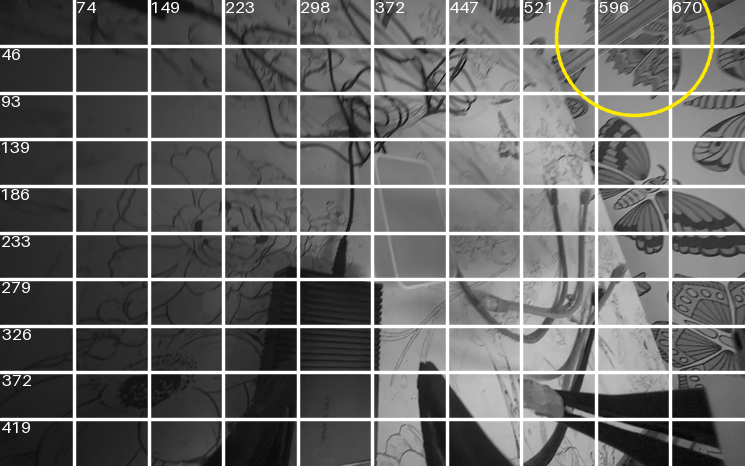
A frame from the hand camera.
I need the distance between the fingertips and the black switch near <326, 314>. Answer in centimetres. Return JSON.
{"value_cm": 5.7}

